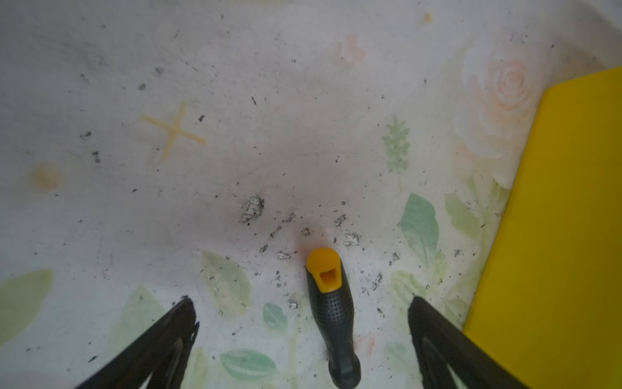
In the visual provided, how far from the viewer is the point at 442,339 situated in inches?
2.98

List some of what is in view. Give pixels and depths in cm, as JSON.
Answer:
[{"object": "orange cap", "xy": [325, 269], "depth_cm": 12.4}]

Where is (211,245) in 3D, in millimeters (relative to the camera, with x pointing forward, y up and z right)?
(130, -32, -55)

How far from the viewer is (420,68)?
0.15 meters

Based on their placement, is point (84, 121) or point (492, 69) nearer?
point (84, 121)

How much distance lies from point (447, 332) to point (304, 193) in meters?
0.09

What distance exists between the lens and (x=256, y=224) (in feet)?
0.44

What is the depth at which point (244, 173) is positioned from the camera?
0.13 metres

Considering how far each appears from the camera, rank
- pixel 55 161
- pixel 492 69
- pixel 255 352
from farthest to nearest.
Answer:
pixel 492 69 > pixel 255 352 > pixel 55 161

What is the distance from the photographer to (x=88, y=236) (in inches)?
4.54

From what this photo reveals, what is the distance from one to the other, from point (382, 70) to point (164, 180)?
15.0 cm

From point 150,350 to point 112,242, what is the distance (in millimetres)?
79

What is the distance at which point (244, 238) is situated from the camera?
134mm

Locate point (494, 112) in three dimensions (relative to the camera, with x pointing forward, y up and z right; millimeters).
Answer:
(169, 55, 148)

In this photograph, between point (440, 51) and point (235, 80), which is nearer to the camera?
point (235, 80)

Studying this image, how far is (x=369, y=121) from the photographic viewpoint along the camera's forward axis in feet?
0.48

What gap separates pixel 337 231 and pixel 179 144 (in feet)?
0.35

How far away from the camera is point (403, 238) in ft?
0.52
